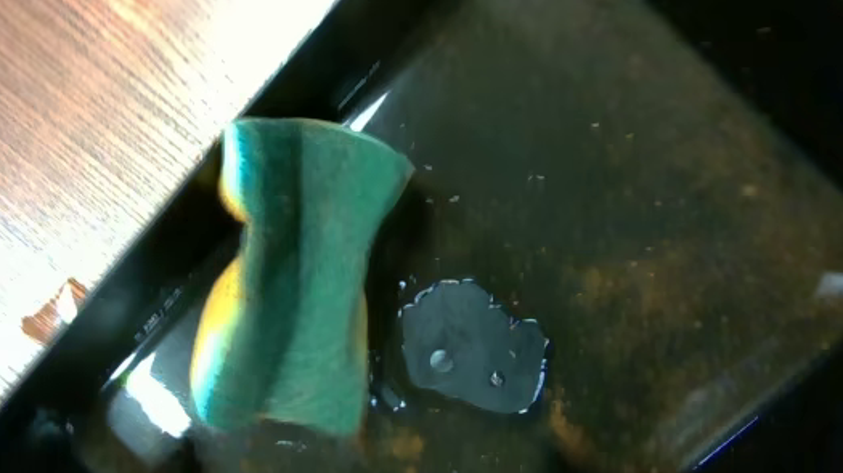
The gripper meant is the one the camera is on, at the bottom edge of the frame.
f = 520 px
**Question:** Does the hand's line of travel pass the black tray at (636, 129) at a distance of 5 cm or less?
A. Yes
B. No
**Answer:** B. No

**Question:** For this image, determine the depth of the black tray.
A. 16.6 cm
B. 35.4 cm
**Answer:** A. 16.6 cm

